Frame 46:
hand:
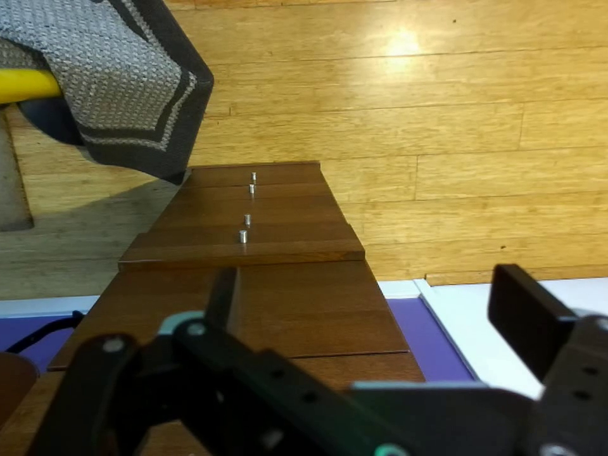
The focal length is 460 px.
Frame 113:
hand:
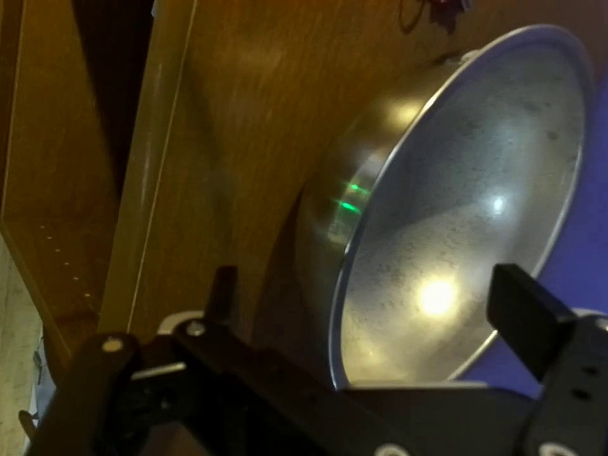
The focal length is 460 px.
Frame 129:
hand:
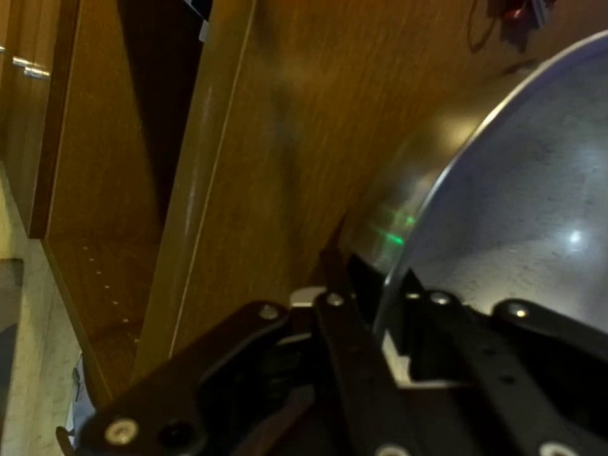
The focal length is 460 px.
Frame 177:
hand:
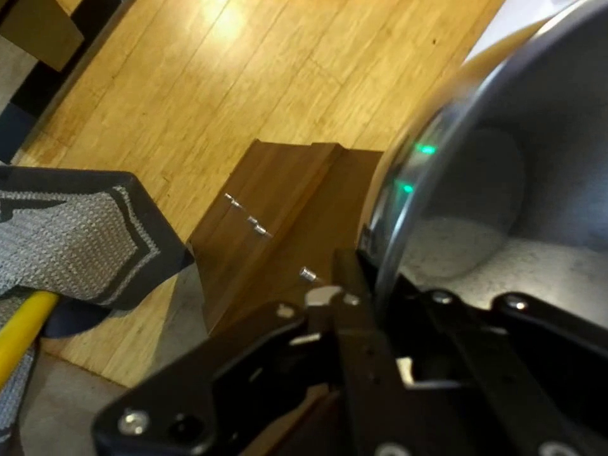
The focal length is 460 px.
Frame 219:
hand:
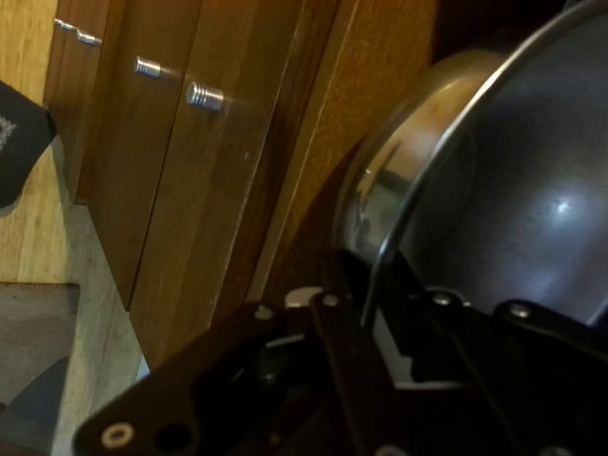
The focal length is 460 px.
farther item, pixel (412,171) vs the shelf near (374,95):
The shelf near (374,95)
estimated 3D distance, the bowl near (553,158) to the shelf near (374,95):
0.090 m
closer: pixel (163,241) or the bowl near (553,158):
The bowl near (553,158)
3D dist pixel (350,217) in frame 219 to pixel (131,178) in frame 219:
0.271 m
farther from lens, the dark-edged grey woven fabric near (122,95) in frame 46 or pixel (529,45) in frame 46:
Pixel (529,45) in frame 46
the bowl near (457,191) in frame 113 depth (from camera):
0.293 m
